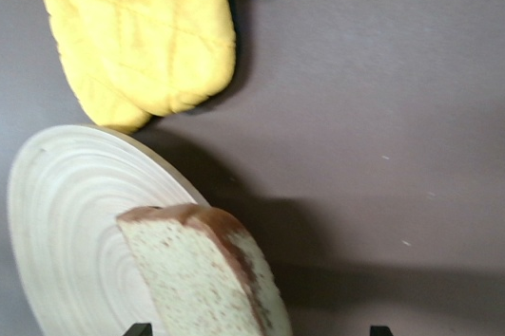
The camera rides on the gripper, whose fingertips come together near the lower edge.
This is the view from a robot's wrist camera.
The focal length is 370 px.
end effector lateral offset to the plate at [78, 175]:
Left 153 mm.
end effector lateral offset to the bread:
Left 33 mm.
fingertips to the plate along approach axis:
134 mm.
